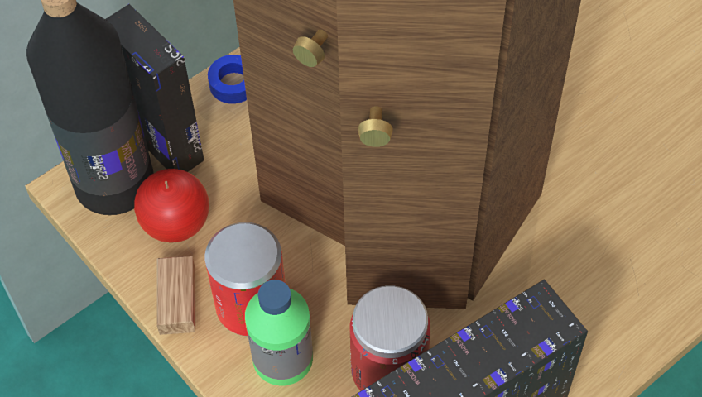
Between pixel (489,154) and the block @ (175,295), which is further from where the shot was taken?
Farther: the block @ (175,295)
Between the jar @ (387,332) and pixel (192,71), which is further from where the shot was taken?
Farther: pixel (192,71)
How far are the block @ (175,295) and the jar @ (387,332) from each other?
Somewhere around 25 centimetres.
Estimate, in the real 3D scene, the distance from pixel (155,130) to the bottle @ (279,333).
~29 centimetres
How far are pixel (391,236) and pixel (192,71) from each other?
approx 93 centimetres
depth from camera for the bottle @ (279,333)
It's about 123 centimetres away.
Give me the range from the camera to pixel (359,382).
Approximately 129 centimetres.
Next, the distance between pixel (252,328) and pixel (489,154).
It's about 28 centimetres.
